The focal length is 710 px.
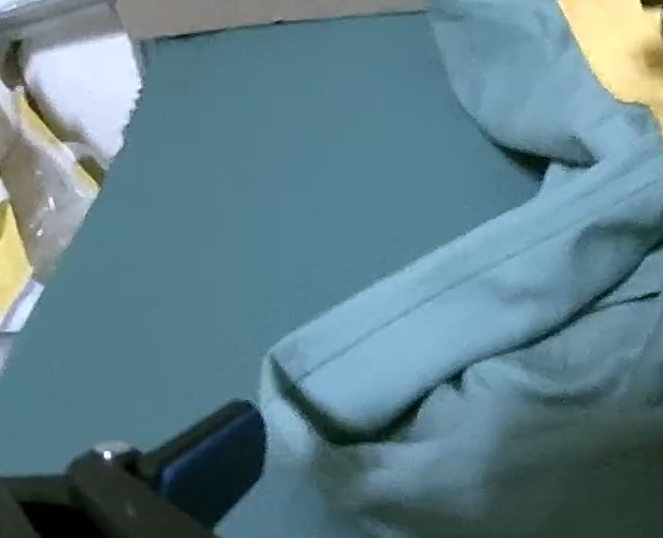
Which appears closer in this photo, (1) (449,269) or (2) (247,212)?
(1) (449,269)

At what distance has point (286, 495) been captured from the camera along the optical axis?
0.24m

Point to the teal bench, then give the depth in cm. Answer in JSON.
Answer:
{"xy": [252, 178], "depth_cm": 39.4}

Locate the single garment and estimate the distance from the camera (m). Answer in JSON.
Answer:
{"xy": [573, 216], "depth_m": 0.207}

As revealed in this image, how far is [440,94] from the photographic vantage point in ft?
1.32

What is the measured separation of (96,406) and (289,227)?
131 mm

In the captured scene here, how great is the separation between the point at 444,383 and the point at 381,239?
0.13 meters

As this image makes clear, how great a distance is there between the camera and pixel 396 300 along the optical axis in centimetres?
22.4

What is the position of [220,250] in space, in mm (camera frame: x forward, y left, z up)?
(359, 58, 9)

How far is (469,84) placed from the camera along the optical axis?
36.8 centimetres

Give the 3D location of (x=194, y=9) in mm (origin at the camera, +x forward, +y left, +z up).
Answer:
(530, 118, 203)

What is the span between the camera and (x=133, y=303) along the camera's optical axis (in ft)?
1.15

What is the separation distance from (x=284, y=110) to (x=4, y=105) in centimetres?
38.5

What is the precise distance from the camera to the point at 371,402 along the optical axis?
0.22m

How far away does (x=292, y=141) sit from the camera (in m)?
0.41

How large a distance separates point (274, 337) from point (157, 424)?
0.07m

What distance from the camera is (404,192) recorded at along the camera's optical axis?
1.151 ft

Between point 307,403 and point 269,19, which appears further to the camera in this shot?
point 269,19

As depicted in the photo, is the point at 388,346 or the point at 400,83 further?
the point at 400,83
